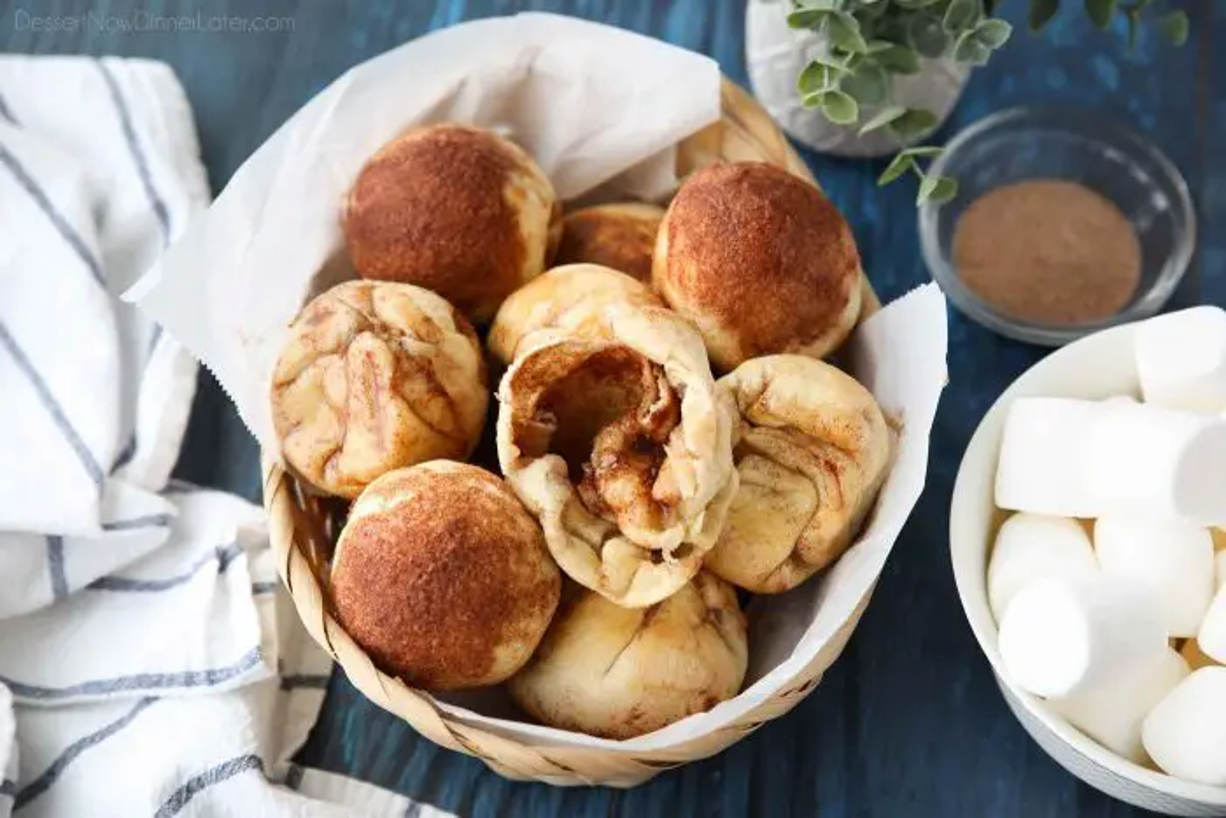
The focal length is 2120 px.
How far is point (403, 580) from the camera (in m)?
0.505
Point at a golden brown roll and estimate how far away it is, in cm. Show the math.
Position in the image: (620, 451)
Edge pixels: (603, 310), (648, 601)
Size in the image = sqrt((648 - 603)**2 + (601 - 310)**2) = 294 px
Actual size ~ 6.9 cm
Distance = focal length * actual size / size in the image = 2120 * 6.9 / 294 = 49.8 cm
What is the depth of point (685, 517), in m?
0.488
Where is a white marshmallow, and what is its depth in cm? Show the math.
Position in the image: (1079, 636)
Edge pixels: (999, 645), (1163, 627)
Size in the image = sqrt((1163 - 999)**2 + (645 - 627)**2) = 165 px
Actual size ~ 4.0 cm
Distance = focal length * actual size / size in the image = 2120 * 4.0 / 165 = 51.4 cm
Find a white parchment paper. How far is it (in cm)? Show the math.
Position in the image: (584, 148)
Edge pixels: (289, 119), (913, 505)
Size in the image = sqrt((913 - 289)**2 + (505 - 119)**2) = 734 px
Actual size ~ 20.0 cm
Distance = focal length * actual size / size in the image = 2120 * 20.0 / 734 = 57.8 cm
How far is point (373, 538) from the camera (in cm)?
51.0
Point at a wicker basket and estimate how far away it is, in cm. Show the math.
Position in the image: (417, 710)
Edge pixels: (428, 736), (785, 142)
Size in the image = sqrt((785 - 428)**2 + (736 - 142)**2) = 693 px
Actual size ~ 16.9 cm
Distance = focal length * actual size / size in the image = 2120 * 16.9 / 693 = 51.7 cm
